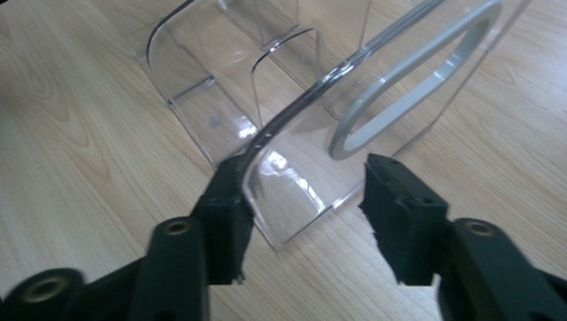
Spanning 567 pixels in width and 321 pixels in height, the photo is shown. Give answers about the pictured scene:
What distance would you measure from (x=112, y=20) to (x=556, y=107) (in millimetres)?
419

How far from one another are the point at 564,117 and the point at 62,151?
40.1 cm

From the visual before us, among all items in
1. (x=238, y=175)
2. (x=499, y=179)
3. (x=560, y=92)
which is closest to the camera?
(x=238, y=175)

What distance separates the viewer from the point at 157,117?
0.821 feet

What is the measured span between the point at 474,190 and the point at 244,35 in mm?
237

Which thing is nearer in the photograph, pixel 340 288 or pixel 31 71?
pixel 340 288

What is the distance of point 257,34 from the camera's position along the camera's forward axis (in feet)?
0.93

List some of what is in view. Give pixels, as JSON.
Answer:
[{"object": "grey oval ring", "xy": [413, 80]}]

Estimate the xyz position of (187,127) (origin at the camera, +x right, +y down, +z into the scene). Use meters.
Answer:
(-0.079, -0.027, 0.243)

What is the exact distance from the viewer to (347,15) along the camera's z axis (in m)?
0.28

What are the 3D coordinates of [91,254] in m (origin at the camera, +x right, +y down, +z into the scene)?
(-0.135, 0.067, 0.204)

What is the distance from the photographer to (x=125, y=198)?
0.721ft

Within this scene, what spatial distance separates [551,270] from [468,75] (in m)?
0.15

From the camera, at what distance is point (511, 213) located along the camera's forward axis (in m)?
0.19

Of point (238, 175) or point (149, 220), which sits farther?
point (149, 220)

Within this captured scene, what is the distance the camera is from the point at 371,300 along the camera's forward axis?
0.18 meters

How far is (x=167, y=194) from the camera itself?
0.22m

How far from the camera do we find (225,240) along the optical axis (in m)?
0.07
